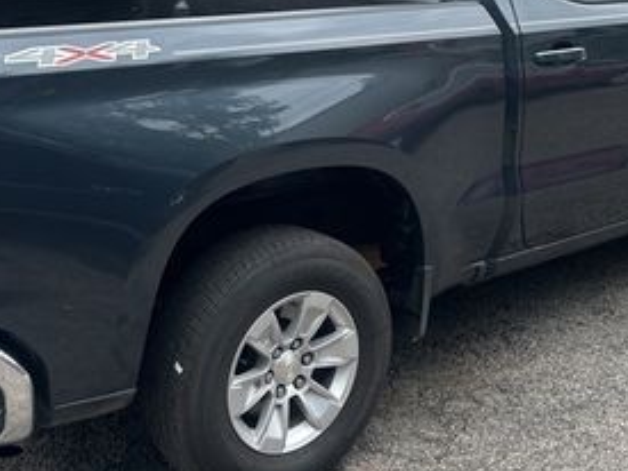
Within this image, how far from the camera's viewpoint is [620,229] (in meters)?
4.31

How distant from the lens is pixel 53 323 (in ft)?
9.10

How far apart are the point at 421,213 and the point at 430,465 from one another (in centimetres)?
77

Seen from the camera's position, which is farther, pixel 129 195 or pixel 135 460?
pixel 135 460

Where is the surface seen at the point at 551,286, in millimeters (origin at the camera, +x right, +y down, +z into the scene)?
(1051, 225, 4919)

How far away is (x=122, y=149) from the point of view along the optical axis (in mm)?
2748

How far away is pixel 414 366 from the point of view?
4190 mm

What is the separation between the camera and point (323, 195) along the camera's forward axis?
3.55m

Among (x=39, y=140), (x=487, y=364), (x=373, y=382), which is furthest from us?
(x=487, y=364)

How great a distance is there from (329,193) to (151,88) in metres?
0.93

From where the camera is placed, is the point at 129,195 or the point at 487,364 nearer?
the point at 129,195

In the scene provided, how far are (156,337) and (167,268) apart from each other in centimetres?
19

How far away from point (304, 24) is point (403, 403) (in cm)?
143

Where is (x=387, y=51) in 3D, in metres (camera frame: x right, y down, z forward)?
(0.22, -0.55, 3.30)

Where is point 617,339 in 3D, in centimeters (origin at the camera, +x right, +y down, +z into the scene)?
(118, 40, 434)

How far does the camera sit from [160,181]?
9.26ft

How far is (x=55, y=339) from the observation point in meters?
2.79

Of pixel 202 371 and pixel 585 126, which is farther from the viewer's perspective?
pixel 585 126

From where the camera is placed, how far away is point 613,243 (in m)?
5.44

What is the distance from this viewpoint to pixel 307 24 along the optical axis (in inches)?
124

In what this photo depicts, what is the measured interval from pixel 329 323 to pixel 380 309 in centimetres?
16

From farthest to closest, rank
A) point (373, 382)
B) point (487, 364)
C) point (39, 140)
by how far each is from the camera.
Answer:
point (487, 364)
point (373, 382)
point (39, 140)

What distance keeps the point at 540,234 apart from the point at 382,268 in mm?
638
